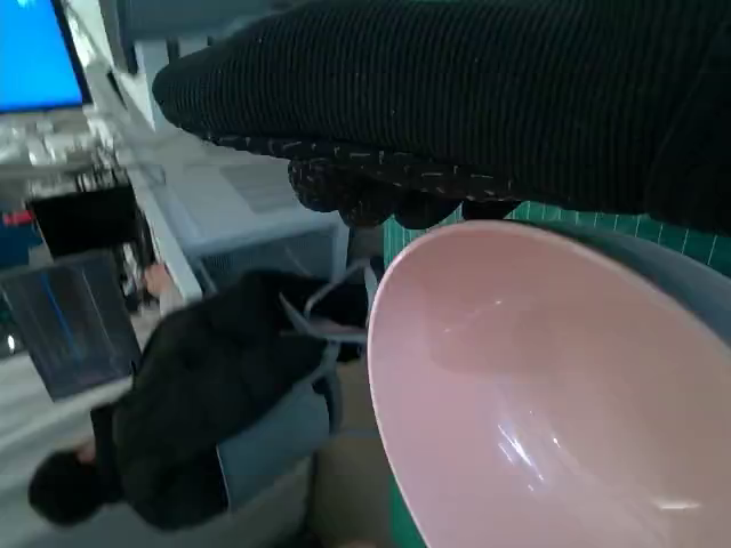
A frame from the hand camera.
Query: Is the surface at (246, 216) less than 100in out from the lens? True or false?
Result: true
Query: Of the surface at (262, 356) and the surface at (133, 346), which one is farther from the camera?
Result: the surface at (133, 346)
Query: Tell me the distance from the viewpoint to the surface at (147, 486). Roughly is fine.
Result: ~47in
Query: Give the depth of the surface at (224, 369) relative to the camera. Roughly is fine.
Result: ~46in
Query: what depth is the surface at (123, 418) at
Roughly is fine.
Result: ~47in
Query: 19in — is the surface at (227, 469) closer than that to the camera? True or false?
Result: false
